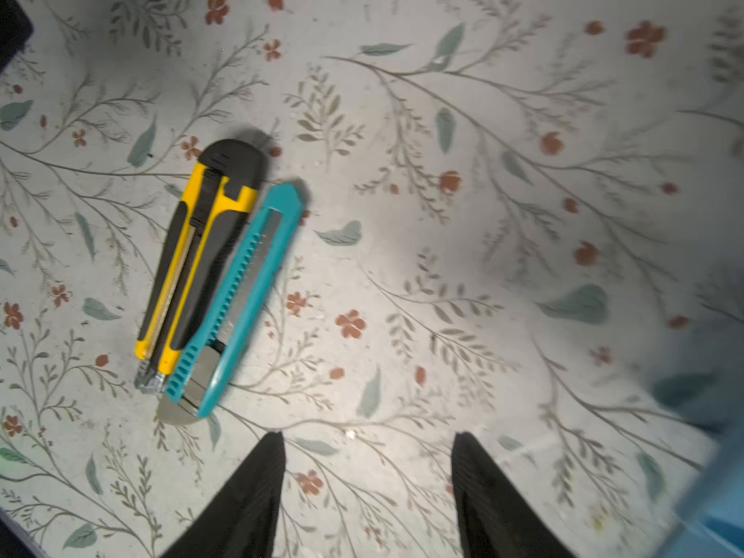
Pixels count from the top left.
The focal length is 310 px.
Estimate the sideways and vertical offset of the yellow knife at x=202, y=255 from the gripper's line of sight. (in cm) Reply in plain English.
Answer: The sideways and vertical offset from the gripper's axis to the yellow knife at x=202, y=255 is 9.5 cm to the left and 1.3 cm up.
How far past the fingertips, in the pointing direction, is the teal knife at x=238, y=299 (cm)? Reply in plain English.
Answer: Depth-wise, along the approach, the teal knife at x=238, y=299 lies in front of the fingers by 10.1 cm.
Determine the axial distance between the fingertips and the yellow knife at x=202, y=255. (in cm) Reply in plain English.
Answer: Projected onto the approach axis, the distance from the fingertips to the yellow knife at x=202, y=255 comes to 10.7 cm.
